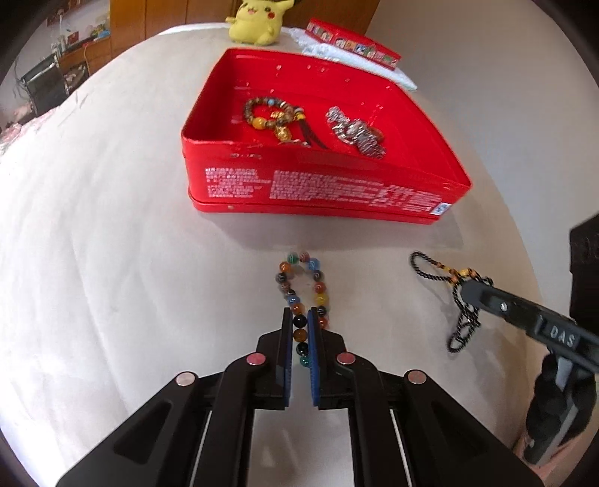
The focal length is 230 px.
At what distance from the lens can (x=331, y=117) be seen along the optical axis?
0.262 meters

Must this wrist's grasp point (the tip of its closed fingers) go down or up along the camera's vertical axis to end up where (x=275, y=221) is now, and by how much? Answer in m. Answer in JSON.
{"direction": "up", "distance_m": 0.060}

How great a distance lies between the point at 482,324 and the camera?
0.188 metres

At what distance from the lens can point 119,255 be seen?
0.435 ft

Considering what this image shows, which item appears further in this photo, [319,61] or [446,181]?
[319,61]

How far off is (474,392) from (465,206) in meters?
0.253

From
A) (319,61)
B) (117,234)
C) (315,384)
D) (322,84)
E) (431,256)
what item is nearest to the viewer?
(315,384)

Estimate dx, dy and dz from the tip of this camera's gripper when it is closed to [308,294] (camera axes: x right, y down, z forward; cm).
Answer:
(0.6, -0.7, 2.8)

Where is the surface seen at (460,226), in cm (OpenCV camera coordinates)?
(20.9, -3.6, 24.3)

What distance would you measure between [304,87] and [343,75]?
0.062m

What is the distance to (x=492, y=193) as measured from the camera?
1.124 ft

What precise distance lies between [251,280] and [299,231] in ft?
0.179

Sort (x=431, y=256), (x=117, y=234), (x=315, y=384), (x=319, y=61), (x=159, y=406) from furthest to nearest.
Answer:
(x=319, y=61) > (x=431, y=256) > (x=117, y=234) > (x=315, y=384) > (x=159, y=406)

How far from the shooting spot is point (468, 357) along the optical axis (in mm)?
167

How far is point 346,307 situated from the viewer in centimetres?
16.2

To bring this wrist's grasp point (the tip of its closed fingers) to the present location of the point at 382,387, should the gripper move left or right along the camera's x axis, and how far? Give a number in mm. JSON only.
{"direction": "right", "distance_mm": 27}

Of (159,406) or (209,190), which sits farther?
(209,190)

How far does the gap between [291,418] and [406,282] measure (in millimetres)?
143

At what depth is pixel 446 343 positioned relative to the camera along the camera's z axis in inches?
6.62

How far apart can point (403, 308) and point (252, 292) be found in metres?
0.121

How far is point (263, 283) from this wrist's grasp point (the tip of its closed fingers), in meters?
0.037

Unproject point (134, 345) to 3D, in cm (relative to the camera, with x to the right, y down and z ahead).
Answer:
(-10.7, 5.9, 11.2)

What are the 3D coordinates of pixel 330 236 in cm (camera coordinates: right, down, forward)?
(2.5, -1.5, 18.4)

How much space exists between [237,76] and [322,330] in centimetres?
32.5

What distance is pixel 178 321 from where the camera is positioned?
0.421 feet

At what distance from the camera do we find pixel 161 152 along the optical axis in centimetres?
18.0

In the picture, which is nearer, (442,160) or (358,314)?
(358,314)
